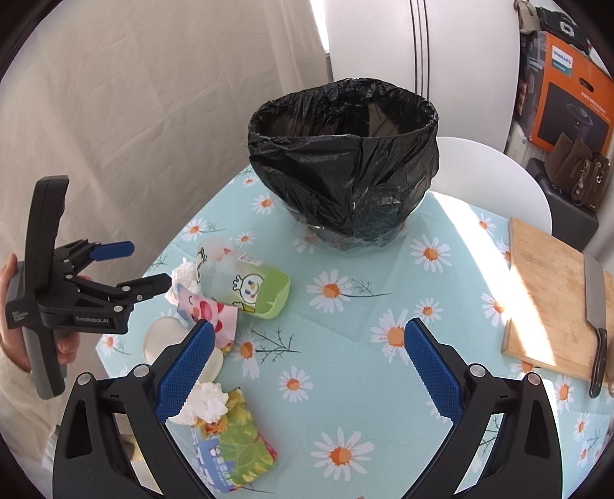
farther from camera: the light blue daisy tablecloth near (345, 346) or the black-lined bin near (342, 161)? the light blue daisy tablecloth
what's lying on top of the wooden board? a knife
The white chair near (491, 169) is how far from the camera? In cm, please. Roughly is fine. 36 cm
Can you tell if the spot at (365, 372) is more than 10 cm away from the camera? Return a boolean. true
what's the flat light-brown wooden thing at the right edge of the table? a cutting board
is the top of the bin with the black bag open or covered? open
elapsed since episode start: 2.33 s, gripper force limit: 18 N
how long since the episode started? 2.33 s
